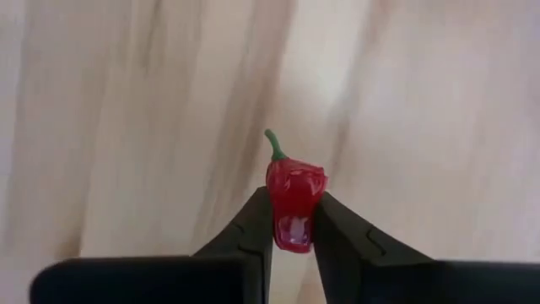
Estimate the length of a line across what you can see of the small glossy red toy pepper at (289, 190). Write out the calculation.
Physical size ≈ 2.0 cm
Endpoints: (268, 191), (325, 190)
Apparent size = √((325 − 268)² + (191 − 190)²) = 57 px
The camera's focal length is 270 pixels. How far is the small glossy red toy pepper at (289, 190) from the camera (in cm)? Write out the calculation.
Depth = focal length × physical size / apparent size = 270 × 2.0 / 57 = 9.5 cm
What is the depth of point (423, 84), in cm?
15.2
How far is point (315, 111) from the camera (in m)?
0.15
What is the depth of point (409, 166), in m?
0.16
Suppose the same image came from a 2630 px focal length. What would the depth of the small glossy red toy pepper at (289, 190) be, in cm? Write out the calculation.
Depth = focal length × physical size / apparent size = 2630 × 2.0 / 57 = 92.3 cm
